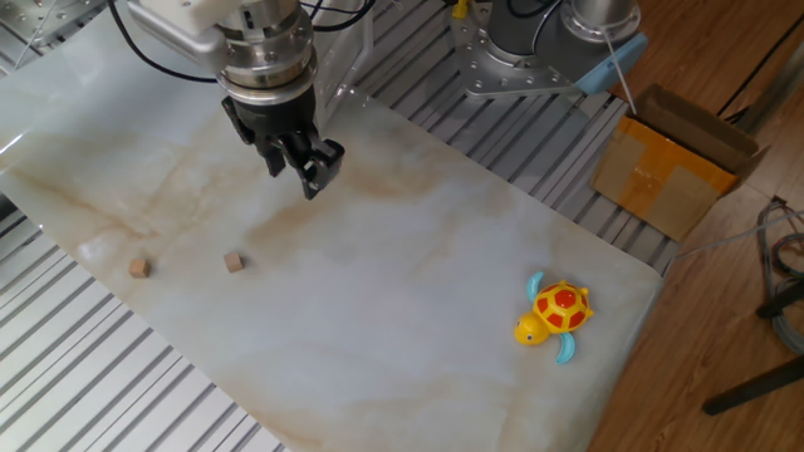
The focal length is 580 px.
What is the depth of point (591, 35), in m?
0.83
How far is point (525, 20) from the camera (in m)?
0.92
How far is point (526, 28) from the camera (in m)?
0.92
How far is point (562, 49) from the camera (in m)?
0.89
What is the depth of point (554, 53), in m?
0.90
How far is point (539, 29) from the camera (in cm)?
90.5
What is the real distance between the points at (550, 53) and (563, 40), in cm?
4.0
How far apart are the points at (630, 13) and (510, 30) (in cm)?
21.0
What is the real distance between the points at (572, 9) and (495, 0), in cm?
16.3
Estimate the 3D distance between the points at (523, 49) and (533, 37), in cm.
5.9
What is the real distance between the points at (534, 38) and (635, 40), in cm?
15.2
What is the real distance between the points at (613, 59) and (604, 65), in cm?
1.5
